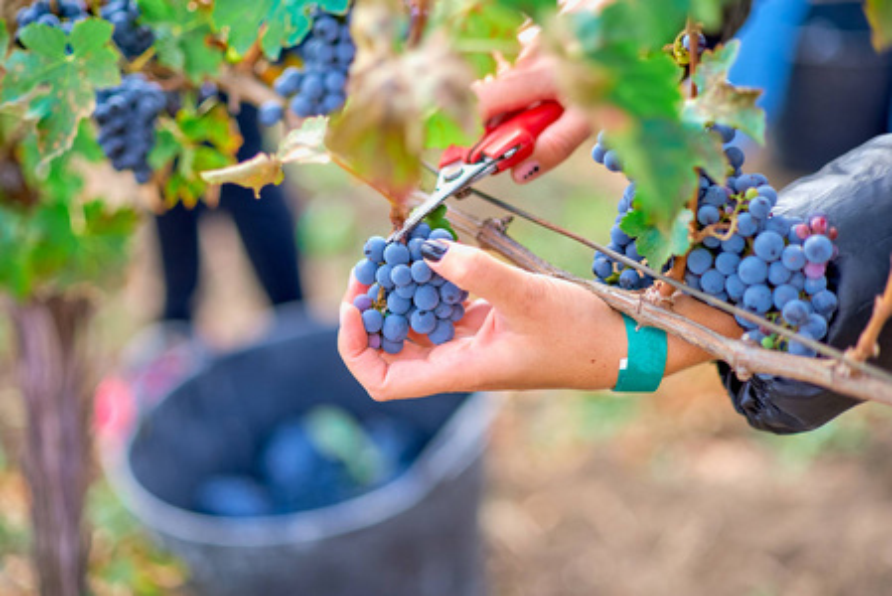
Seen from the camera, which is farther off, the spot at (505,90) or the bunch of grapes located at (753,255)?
the spot at (505,90)
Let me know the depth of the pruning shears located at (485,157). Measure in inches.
34.5 inches
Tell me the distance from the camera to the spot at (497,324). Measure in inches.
31.6 inches
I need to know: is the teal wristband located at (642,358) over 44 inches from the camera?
no
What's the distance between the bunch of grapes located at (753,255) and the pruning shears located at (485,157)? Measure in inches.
7.9 inches
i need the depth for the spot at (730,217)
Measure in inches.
30.1 inches
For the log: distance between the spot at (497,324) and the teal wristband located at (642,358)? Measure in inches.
3.7 inches
